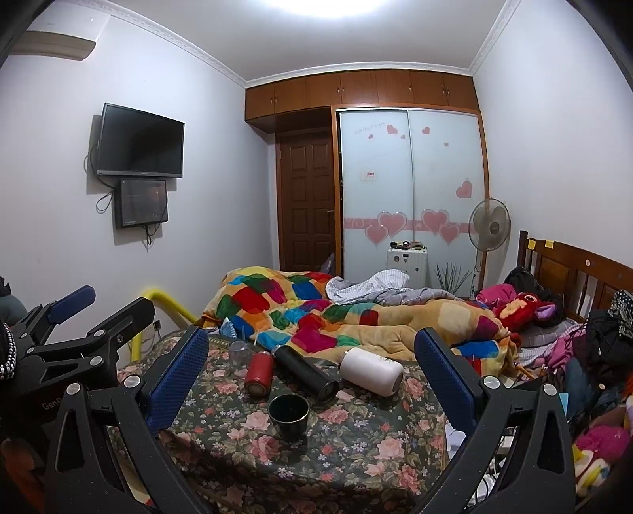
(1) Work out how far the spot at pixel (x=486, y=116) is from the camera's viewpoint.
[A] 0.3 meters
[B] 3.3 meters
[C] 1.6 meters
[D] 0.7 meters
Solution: C
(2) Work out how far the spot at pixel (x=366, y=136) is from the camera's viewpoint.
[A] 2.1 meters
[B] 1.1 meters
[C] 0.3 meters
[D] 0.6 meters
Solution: A
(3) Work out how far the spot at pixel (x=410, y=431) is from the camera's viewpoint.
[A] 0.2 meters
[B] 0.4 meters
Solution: B
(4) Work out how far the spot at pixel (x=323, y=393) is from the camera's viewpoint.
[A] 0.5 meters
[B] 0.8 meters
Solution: A
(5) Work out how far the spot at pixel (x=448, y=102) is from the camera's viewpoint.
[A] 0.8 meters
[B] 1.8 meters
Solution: B
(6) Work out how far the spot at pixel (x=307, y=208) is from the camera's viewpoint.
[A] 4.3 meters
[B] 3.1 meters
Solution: B
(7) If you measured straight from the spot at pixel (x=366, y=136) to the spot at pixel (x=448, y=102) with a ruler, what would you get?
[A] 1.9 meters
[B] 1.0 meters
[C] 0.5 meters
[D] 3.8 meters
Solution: B
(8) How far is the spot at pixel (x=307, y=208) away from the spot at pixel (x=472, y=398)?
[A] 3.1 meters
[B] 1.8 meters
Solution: A
